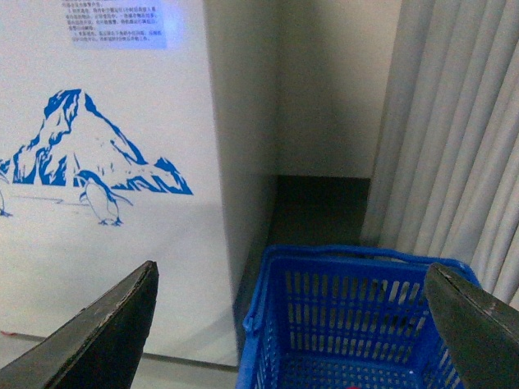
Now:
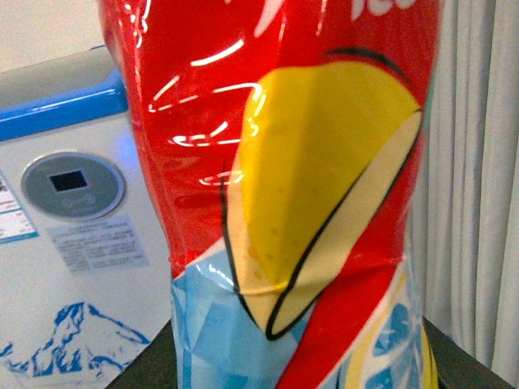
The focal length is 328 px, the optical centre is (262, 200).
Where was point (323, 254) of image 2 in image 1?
out of view
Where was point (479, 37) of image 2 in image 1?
out of view
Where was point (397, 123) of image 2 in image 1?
out of view
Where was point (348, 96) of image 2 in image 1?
out of view
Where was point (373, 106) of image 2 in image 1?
out of view
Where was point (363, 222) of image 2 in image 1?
out of view
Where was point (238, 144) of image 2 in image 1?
out of view
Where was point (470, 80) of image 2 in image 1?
out of view
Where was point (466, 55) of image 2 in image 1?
out of view
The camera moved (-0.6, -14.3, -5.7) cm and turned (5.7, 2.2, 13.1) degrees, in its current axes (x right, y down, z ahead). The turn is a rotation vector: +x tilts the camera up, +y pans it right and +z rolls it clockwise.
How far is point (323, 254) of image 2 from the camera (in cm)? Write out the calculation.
Match in image 1: out of view, so can't triangulate
Depth by eye ≈ 6.4 cm
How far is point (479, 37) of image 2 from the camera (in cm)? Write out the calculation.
Match in image 1: out of view, so can't triangulate
Depth by eye ≈ 36.3 cm
